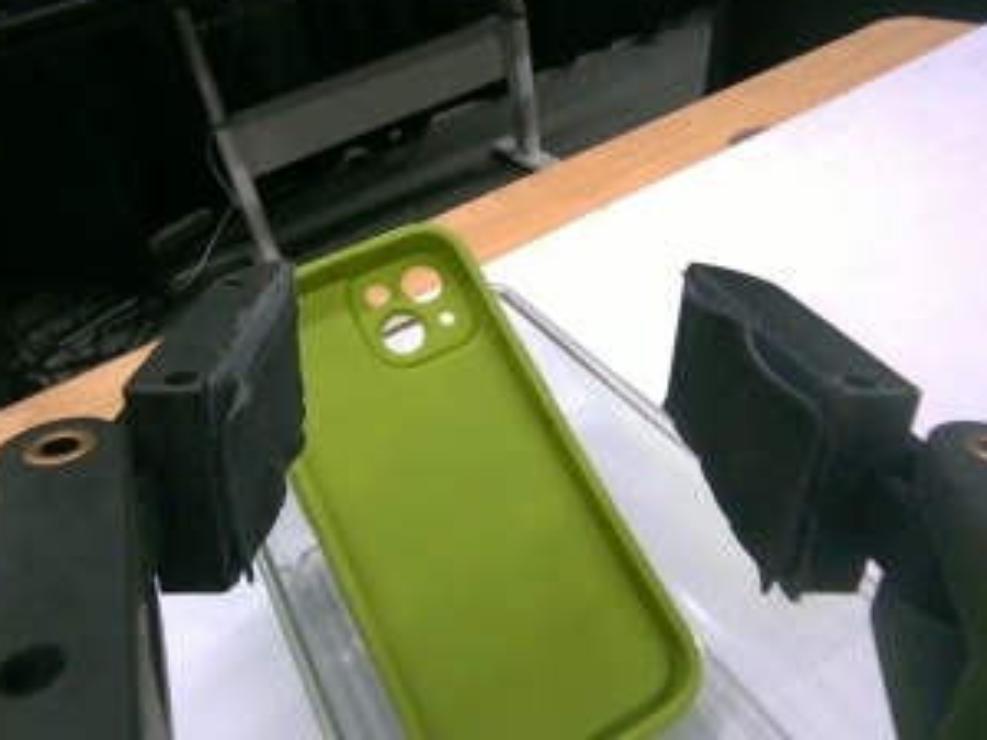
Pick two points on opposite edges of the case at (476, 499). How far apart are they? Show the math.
Actual size ≈ 7.3 cm
Endpoints: (340, 578), (576, 442)
Apparent size = √((576 - 340)² + (578 - 442)²) = 272 px
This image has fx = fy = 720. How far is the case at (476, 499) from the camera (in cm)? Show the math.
Distance = focal length × actual size / apparent size = 720 × 7.3 / 272 = 19.3 cm
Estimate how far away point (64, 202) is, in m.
1.452
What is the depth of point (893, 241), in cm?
33.0
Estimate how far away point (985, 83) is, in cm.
43.6
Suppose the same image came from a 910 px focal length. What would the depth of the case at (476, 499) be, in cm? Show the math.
Distance = focal length × actual size / apparent size = 910 × 7.3 / 272 = 24.4 cm
